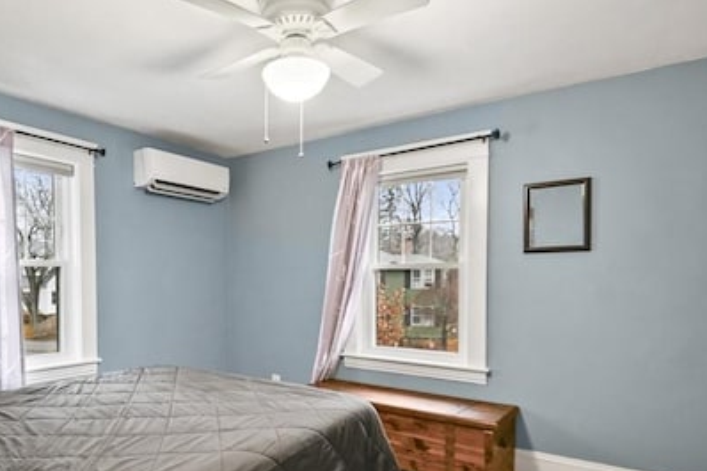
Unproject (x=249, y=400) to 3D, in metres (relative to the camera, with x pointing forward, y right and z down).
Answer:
(2.03, -0.45, 0.72)

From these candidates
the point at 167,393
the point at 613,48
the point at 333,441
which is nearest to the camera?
the point at 333,441

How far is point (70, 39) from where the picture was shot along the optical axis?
7.43 feet

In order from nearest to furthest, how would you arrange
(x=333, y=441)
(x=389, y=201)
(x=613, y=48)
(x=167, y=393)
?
(x=333, y=441), (x=167, y=393), (x=613, y=48), (x=389, y=201)

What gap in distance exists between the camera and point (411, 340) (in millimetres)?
3644

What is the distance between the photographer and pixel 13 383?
8.17 ft

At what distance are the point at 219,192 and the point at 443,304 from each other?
81.0 inches

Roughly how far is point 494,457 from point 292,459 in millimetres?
1658

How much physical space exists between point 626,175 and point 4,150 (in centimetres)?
352

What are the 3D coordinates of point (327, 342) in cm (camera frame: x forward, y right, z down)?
(365, -21, 81)

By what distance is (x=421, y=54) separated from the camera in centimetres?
267

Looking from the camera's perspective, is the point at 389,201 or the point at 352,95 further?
the point at 389,201

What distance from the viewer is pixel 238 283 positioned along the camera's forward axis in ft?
14.1

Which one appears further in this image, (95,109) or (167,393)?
(95,109)

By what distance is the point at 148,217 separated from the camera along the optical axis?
3.69 metres

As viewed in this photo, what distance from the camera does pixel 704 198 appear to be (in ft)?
9.42

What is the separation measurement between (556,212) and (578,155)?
33cm

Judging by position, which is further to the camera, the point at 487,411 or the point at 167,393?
the point at 487,411

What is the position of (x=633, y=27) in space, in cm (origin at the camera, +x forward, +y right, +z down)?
(254, 120, -90)

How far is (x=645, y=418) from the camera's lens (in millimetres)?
2869

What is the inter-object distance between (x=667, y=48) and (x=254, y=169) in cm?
284

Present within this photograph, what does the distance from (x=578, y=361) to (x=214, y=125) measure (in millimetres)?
2836

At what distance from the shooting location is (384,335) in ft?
12.3
